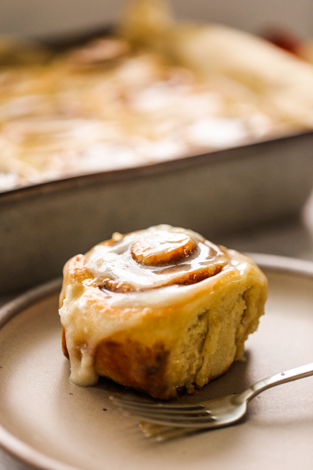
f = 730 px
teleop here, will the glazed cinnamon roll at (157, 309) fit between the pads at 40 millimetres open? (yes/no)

No

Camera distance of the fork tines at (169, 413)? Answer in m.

Approximately 0.266 metres

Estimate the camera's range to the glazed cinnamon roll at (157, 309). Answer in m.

Approximately 0.267 metres

